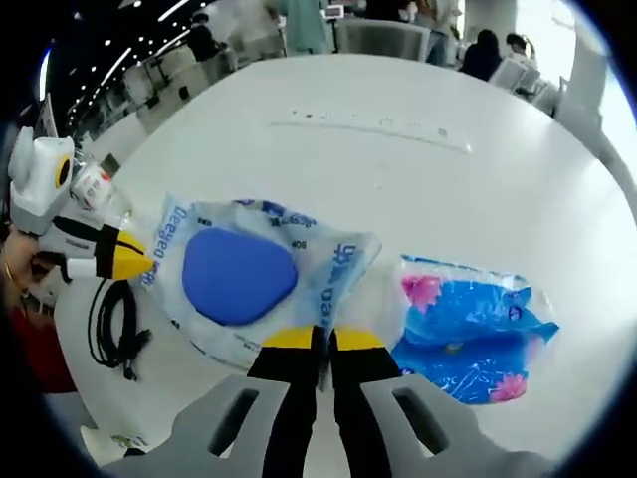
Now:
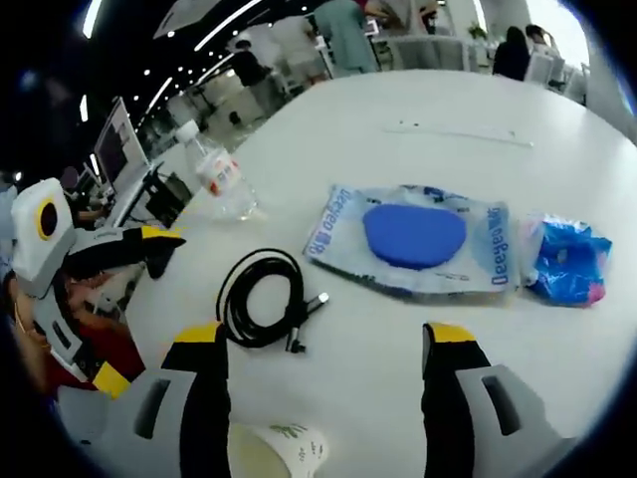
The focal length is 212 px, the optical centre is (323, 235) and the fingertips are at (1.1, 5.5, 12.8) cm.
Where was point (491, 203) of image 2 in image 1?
[344, 236]
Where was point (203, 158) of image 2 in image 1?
[78, 173]
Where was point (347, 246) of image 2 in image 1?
[170, 279]
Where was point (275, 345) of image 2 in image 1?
[119, 368]
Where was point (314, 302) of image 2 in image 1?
[140, 336]
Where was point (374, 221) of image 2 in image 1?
[193, 252]
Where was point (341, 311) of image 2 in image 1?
[163, 350]
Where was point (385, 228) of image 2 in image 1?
[201, 263]
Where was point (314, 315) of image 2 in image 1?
[145, 348]
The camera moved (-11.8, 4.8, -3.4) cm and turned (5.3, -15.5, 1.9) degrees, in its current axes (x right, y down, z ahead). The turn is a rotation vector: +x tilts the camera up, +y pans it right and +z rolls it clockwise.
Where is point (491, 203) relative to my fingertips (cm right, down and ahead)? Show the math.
Same point in image 1: (344, 236)
Lens distortion: too large to triangulate
Depth ~ 16.8 cm
Right of the camera ~ 17.6 cm
Down from the camera ~ -3.3 cm
From the fingertips = (right, down, depth) - fingertips = (17.6, -3.3, 16.8) - (1.1, 5.5, 12.8) = (16.5, -8.8, 4.0) cm
Is that point where the fingertips would close? no
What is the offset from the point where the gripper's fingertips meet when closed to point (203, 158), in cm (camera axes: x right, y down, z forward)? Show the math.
Same point in image 1: (78, 173)
Lens distortion: too large to triangulate
Depth ~ 23.3 cm
Right of the camera ~ -15.7 cm
Down from the camera ~ -10.1 cm
From the fingertips = (right, down, depth) - fingertips = (-15.7, -10.1, 23.3) - (1.1, 5.5, 12.8) = (-16.8, -15.6, 10.5) cm
Is that point where the fingertips would close? no
